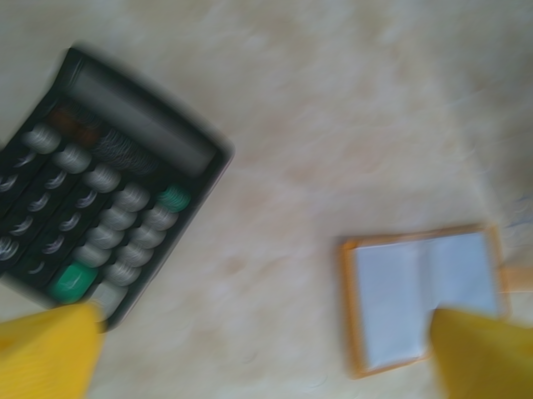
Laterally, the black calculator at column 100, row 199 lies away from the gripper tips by 0.102 m to the left.
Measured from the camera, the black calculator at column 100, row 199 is 0.204 m away.
